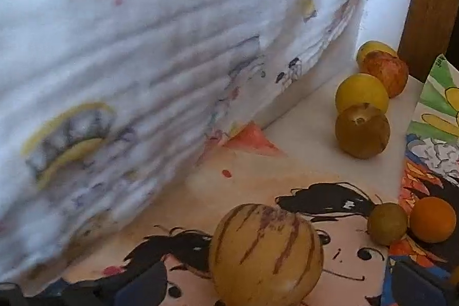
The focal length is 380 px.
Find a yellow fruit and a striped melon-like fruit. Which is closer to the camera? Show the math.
Yellow fruit: at (359, 87), depth ≈ 35.8 cm
Striped melon-like fruit: at (265, 252), depth ≈ 15.3 cm
Comparison: 15.3 < 35.8
Closer to the camera: striped melon-like fruit
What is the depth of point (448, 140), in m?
0.396
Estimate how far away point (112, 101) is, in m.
0.110
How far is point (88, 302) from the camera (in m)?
0.081
